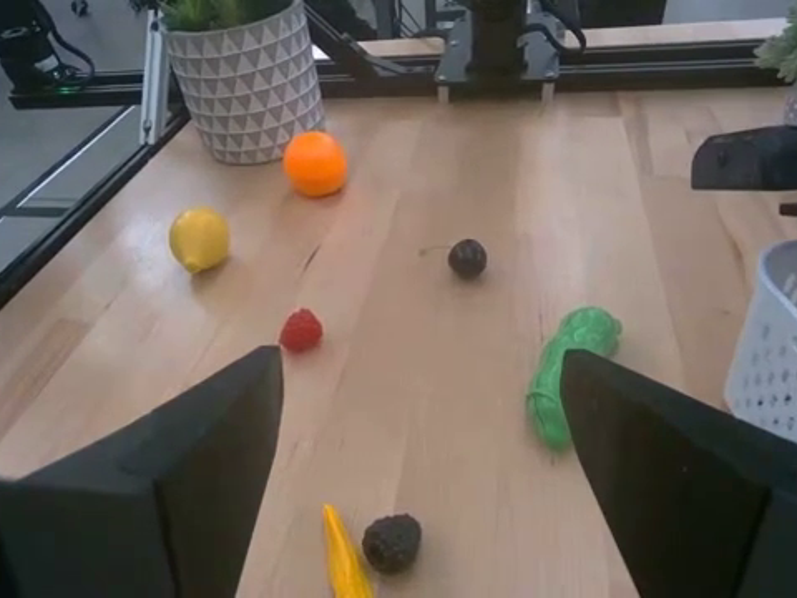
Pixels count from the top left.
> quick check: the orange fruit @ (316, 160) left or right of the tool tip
left
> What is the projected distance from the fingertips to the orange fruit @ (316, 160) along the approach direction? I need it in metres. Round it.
about 0.36 m
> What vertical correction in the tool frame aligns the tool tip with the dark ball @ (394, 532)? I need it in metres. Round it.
down 0.12 m
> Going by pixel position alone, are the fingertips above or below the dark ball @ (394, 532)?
above
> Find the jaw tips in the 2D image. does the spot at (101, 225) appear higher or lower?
higher
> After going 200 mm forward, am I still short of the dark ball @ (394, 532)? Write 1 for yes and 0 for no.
0
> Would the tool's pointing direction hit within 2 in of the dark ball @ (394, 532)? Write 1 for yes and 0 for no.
0
